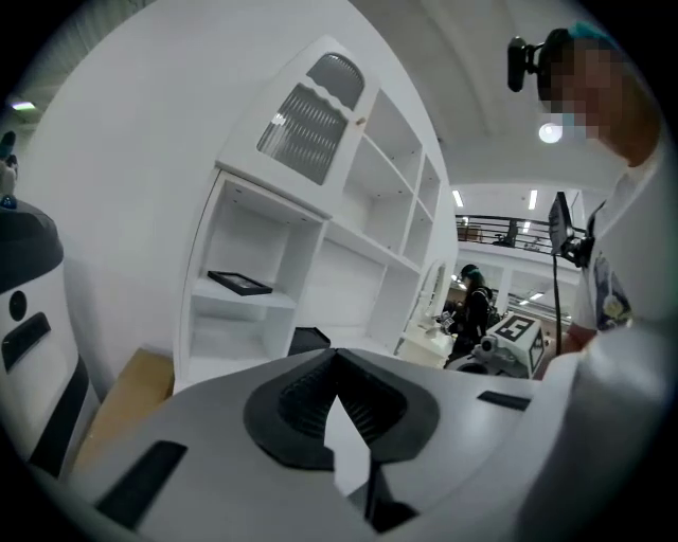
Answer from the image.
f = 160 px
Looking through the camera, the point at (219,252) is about 44.1 cm away.
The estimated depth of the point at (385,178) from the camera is 60.6 cm.
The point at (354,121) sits 37.0 cm from the camera.
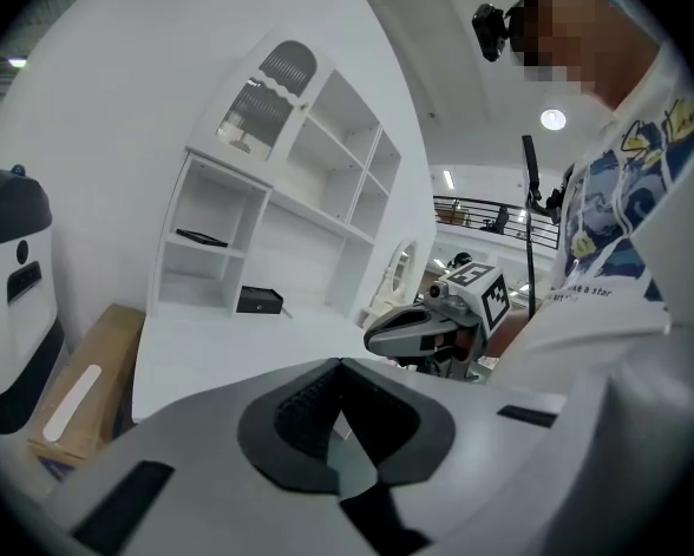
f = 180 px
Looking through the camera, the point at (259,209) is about 52.8 cm away.
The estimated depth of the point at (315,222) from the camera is 92.7 cm.
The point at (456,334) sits 18.4 cm from the camera.
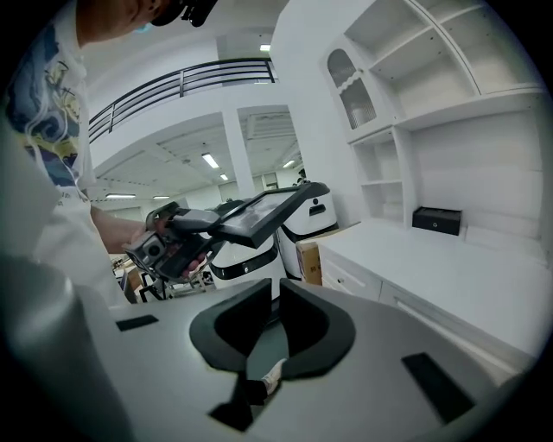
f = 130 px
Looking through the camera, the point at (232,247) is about 82.2 cm away.
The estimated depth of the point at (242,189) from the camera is 161.1 cm.
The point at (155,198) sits 402.1 cm from the camera.
